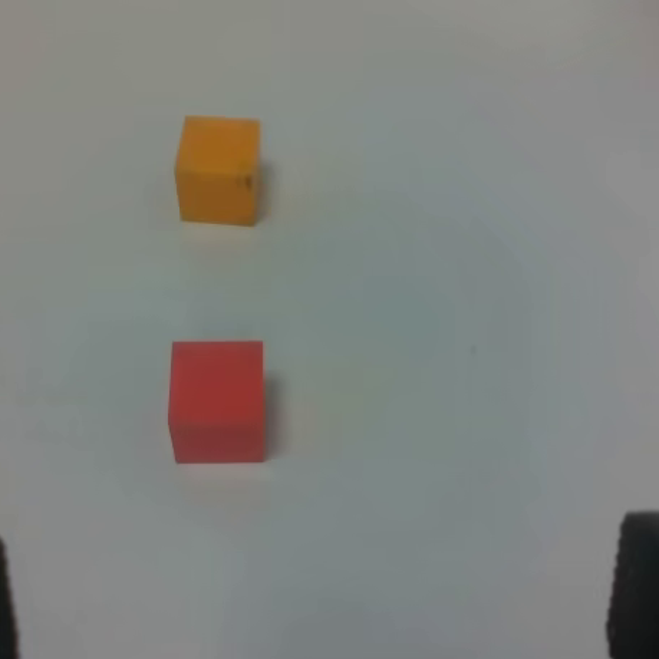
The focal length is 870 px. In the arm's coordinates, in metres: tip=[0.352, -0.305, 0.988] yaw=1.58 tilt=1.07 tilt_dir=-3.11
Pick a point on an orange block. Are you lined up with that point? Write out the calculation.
Orange block: at (218, 171)
Going straight down, the gripper lands: below the image
Error right in the image ≈ -0.028 m
Error up in the image ≈ 0.296 m
Image right, in the arm's axes = (cos(yaw), sin(yaw)) = (cos(1.58), sin(1.58)) = (-0.009, 1.000)
Image up, in the arm's axes = (-sin(yaw), cos(yaw)) = (-1.000, -0.009)
Move = error right * image right + error up * image up = -0.028 * (-0.009, 1.000) + 0.296 * (-1.000, -0.009) = (-0.296, -0.031) m
Target = tip + move = (0.352, -0.305) + (-0.296, -0.031) = (0.056, -0.336) m
Distance to move = sqrt((-0.296)^2 + (-0.031)^2) = 0.298 m
Lined up (within 0.02 m)? 0.298 >= 0.02, so no
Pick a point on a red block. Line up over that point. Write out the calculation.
Red block: at (216, 402)
Going straight down, the gripper lands: below the image
Error right in the image ≈ -0.028 m
Error up in the image ≈ 0.158 m
Image right, in the arm's axes = (cos(yaw), sin(yaw)) = (cos(1.58), sin(1.58)) = (-0.009, 1.000)
Image up, in the arm's axes = (-sin(yaw), cos(yaw)) = (-1.000, -0.009)
Move = error right * image right + error up * image up = -0.028 * (-0.009, 1.000) + 0.158 * (-1.000, -0.009) = (-0.158, -0.029) m
Target = tip + move = (0.352, -0.305) + (-0.158, -0.029) = (0.194, -0.334) m
Distance to move = sqrt((-0.158)^2 + (-0.029)^2) = 0.161 m
Already lined up (within 0.02 m)? 0.161 >= 0.02, so no
